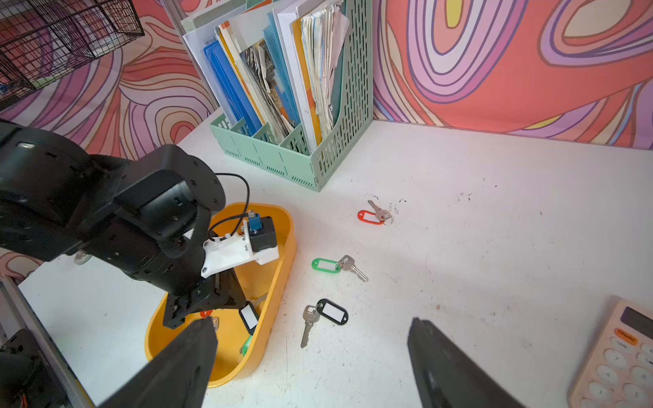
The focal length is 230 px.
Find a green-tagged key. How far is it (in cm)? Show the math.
Location: (325, 265)
Edge pixels: (311, 263), (340, 268)
Size in the image = √((340 - 311)² + (268 - 263)²) = 29 px
Actual size ≈ 4.9 cm
Distance = focal length · actual size / size in the image = 230 · 4.9 / 29 = 38.9 cm
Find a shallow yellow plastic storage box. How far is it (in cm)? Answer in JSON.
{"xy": [262, 279], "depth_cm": 38.9}
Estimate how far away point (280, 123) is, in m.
0.489
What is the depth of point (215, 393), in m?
0.307
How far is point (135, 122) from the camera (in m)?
0.657
